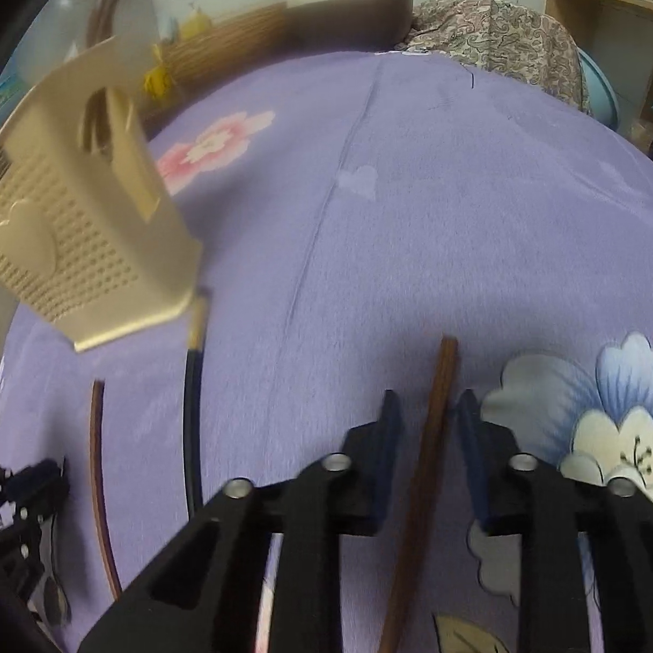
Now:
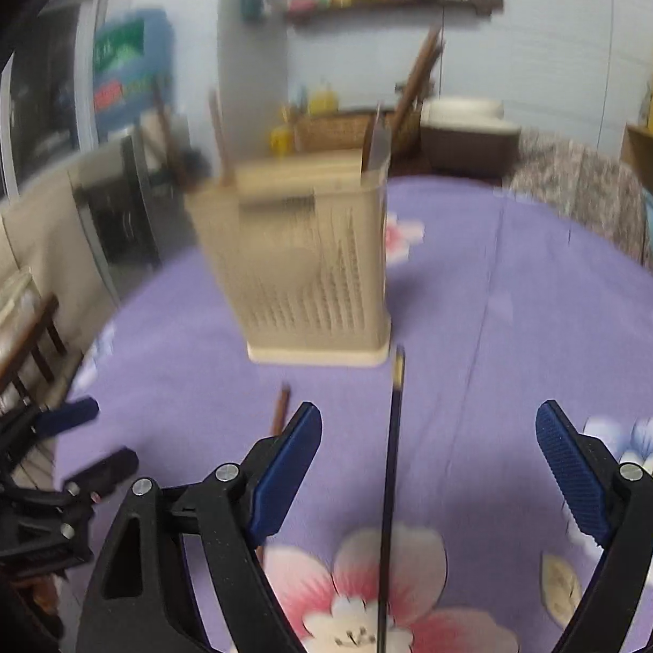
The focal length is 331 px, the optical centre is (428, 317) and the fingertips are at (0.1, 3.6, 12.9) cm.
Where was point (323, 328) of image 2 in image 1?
[101, 295]
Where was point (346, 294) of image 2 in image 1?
[90, 242]
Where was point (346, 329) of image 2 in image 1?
[121, 285]
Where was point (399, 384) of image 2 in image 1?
[196, 341]
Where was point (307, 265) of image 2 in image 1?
[38, 226]
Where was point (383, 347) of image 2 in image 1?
[186, 288]
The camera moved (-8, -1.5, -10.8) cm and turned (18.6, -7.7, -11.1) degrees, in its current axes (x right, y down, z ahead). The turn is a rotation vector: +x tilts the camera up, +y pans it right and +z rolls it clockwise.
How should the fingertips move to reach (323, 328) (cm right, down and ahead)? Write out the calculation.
In image 1: (101, 295)
Lens distortion: too large to triangulate
Depth ≈ 24.9 cm
Right of the camera ≈ -8.2 cm
Down from the camera ≈ 0.9 cm
From the fingertips = (right, down, depth) − fingertips = (-8.2, 0.9, 24.9) − (0.1, 3.6, 12.9) = (-8.3, -2.7, 12.0) cm
Between the fingers? no
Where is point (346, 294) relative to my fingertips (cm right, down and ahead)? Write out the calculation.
In image 1: (90, 242)
Lens distortion: too large to triangulate
Depth ≈ 22.8 cm
Right of the camera ≈ -5.8 cm
Down from the camera ≈ -1.6 cm
From the fingertips = (right, down, depth) − fingertips = (-5.8, -1.6, 22.8) − (0.1, 3.6, 12.9) = (-5.9, -5.2, 9.9) cm
Between the fingers? no
